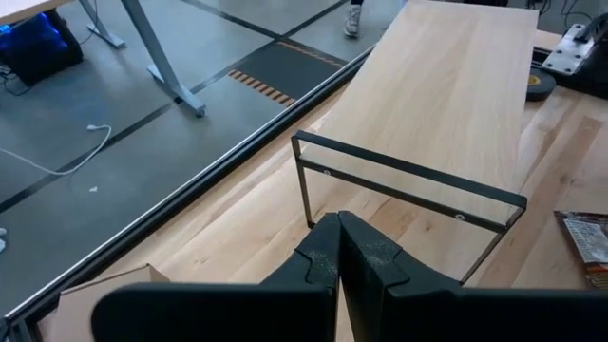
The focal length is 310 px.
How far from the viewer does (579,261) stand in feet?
1.205

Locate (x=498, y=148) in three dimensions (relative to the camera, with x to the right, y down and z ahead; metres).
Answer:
(0.190, -0.025, 0.302)

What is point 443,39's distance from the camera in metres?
0.437

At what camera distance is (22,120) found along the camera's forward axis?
82.39 inches

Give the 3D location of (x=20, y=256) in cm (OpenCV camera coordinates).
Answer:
(-131.8, 38.0, 140.7)

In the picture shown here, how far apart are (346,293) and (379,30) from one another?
2.581 m

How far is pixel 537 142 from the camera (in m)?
0.488

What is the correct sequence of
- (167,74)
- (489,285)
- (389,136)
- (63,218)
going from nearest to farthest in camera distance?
(389,136), (489,285), (63,218), (167,74)

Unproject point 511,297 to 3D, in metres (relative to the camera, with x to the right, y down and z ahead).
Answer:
(0.023, 0.014, 0.034)

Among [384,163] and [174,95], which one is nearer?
[384,163]

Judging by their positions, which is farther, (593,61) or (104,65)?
(104,65)

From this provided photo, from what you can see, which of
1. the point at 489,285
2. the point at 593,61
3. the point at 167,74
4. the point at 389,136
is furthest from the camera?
the point at 167,74

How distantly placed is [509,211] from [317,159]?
178mm

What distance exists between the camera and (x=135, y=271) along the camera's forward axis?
365 millimetres

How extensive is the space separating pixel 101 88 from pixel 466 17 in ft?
8.316

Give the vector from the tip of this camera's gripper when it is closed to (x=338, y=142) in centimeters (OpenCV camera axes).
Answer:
(2.1, -4.8, 18.3)

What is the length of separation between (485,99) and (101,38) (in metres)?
3.410

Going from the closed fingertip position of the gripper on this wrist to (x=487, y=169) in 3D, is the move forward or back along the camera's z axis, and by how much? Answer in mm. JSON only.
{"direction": "forward", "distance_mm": 178}

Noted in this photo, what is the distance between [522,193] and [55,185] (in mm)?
2083

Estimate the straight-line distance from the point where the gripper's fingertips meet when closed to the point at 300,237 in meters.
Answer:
0.327

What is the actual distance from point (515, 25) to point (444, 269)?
36.5 centimetres

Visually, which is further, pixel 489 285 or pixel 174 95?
pixel 174 95

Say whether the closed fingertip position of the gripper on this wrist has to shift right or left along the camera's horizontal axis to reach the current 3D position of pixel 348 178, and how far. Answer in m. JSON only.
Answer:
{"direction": "right", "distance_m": 0.032}

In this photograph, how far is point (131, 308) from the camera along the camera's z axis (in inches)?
1.36

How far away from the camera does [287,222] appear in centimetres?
44.5

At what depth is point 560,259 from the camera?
371 millimetres

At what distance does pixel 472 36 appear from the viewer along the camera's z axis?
0.434 m
